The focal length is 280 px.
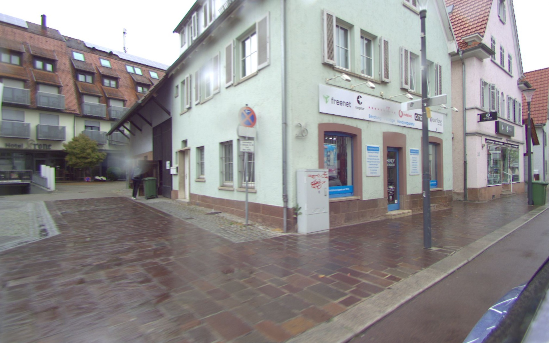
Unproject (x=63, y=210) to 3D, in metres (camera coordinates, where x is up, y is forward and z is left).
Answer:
(-1.58, 11.06, 8.07)

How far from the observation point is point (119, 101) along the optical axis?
3270 cm

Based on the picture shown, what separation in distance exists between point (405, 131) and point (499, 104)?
439 inches

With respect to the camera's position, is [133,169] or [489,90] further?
[489,90]

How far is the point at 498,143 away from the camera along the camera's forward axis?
16059 mm

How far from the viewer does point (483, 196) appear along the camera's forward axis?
14.2 m

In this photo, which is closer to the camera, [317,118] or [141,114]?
[317,118]

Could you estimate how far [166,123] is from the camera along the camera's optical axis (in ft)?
48.9

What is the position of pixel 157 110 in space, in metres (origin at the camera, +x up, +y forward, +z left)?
(3.21, 16.30, 6.54)

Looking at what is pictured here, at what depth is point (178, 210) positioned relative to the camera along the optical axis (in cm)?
1040

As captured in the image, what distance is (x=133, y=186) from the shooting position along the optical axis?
14.6m

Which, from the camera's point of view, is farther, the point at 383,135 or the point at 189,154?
the point at 189,154

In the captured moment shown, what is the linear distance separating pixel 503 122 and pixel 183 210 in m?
18.5

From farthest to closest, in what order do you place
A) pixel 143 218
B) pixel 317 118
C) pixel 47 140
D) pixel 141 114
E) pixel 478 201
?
pixel 47 140
pixel 141 114
pixel 478 201
pixel 143 218
pixel 317 118

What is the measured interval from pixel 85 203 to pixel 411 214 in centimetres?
1376

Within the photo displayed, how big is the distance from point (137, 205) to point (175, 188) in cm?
187

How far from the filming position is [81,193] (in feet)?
64.6

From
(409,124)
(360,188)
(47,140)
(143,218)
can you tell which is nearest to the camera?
(360,188)

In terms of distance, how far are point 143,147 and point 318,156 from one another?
1550 centimetres

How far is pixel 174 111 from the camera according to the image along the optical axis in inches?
541

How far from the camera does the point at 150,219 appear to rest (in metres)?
8.63

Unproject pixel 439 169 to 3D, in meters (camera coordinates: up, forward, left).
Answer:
(-0.04, 11.37, -6.75)

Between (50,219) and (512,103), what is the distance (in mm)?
25133
